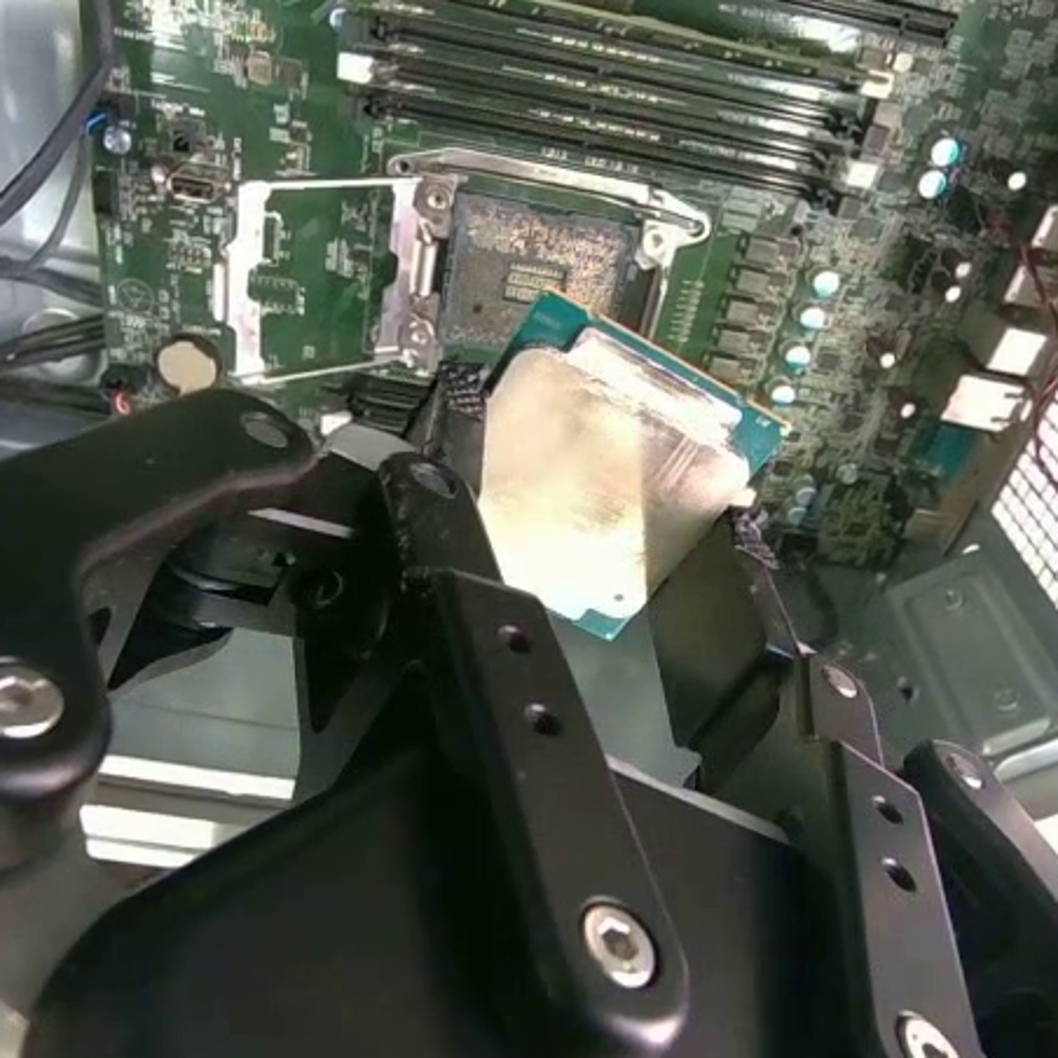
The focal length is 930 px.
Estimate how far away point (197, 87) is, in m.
0.274
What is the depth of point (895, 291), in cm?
30.5
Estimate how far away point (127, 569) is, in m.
0.083
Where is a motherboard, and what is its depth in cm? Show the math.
Location: (349, 179)
Edge pixels: (106, 277), (1002, 277)
Size in pixels = 1002 - 106 = 896 px
Actual size ~ 29.3 cm
Distance from the camera = focal length * actual size / size in pixels = 930 * 29.3 / 896 = 30.4 cm
